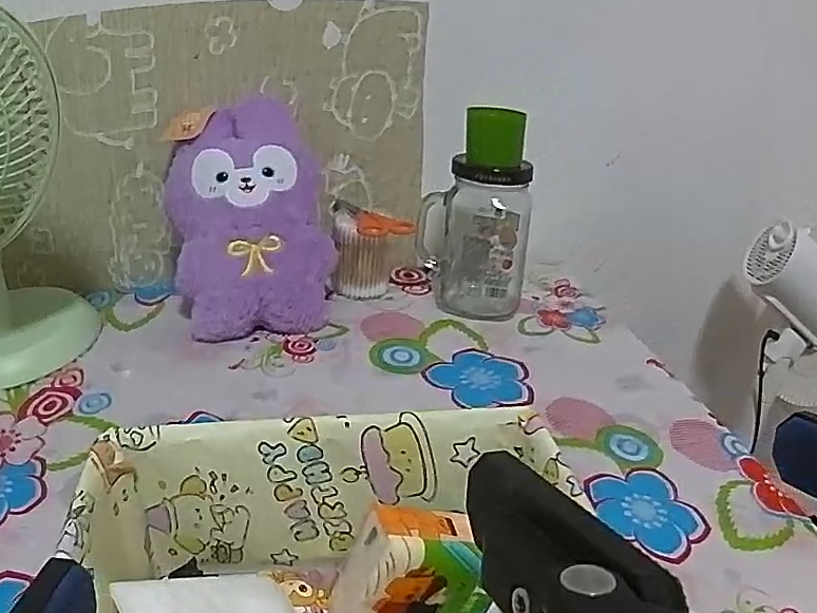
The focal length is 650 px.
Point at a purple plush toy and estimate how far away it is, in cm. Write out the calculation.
Position in the image: (255, 260)
Edges: (175, 230), (317, 209)
Size in pixels = √((317 − 175)² + (230 − 209)²) = 144 px
Actual size ≈ 12.7 cm
Distance = focal length × actual size / size in pixels = 650 × 12.7 / 144 = 57.3 cm
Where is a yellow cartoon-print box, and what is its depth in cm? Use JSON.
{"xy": [250, 493], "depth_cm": 29.0}
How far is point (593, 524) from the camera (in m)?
0.091
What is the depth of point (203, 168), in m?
0.543
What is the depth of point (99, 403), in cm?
47.8
